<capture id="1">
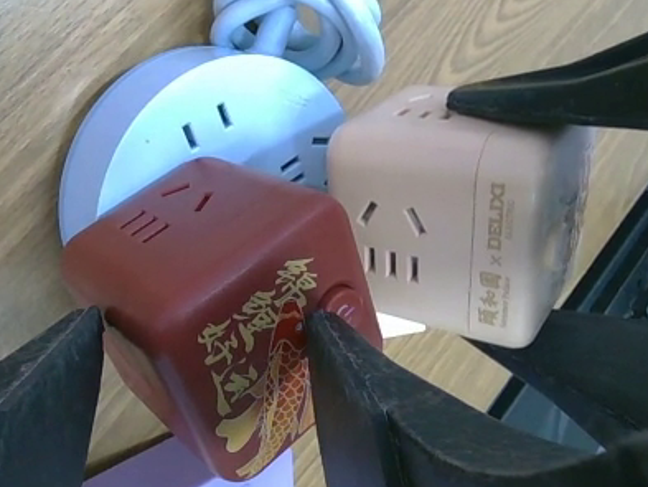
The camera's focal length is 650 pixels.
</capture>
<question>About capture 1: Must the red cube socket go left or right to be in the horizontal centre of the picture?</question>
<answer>right</answer>
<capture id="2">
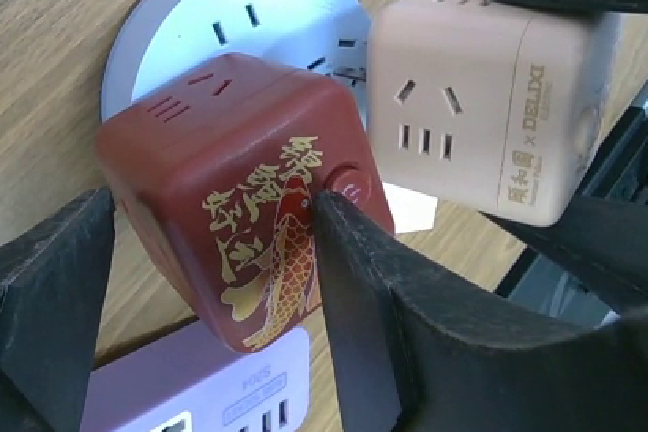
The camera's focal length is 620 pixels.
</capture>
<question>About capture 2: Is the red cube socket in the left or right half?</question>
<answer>left</answer>
